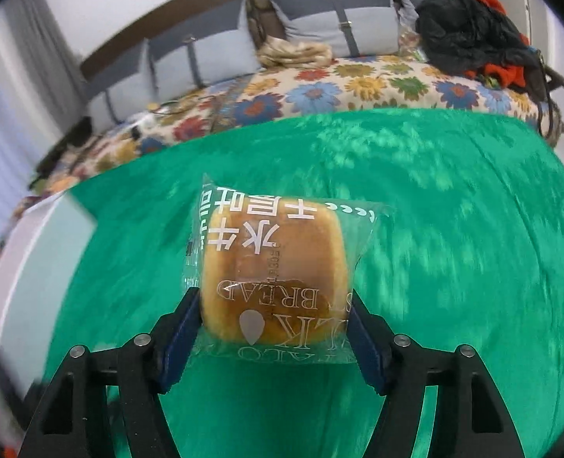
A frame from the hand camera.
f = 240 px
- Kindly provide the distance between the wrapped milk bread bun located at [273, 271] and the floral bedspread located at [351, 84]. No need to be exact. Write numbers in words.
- seven hundred nineteen millimetres
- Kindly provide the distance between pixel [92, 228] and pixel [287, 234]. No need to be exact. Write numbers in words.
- four hundred thirty-five millimetres
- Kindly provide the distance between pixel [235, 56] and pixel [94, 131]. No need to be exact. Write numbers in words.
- one thousand twenty-nine millimetres
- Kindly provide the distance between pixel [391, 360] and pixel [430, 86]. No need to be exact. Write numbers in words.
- seven hundred eighty-eight millimetres
